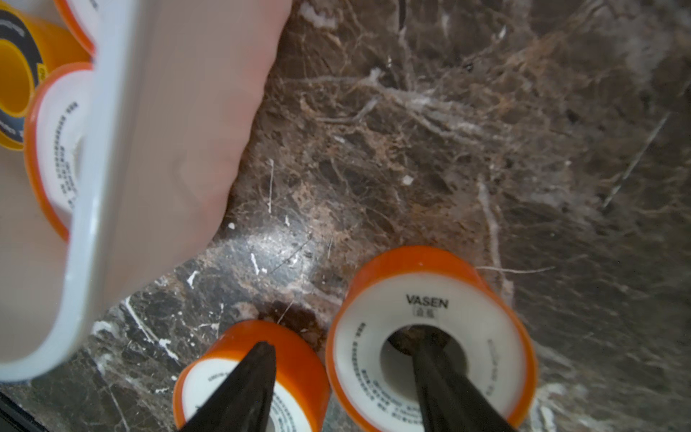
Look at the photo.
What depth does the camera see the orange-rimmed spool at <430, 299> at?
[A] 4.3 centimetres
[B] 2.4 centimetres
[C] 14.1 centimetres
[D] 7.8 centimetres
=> D
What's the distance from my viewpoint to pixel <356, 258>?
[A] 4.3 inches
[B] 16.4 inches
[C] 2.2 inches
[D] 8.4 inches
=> A
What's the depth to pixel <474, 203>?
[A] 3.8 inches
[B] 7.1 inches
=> A
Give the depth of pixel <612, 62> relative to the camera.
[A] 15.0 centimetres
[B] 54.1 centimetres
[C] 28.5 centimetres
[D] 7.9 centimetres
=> D
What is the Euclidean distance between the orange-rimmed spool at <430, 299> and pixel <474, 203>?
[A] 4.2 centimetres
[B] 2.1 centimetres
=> A
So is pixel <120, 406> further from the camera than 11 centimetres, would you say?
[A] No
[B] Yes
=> B
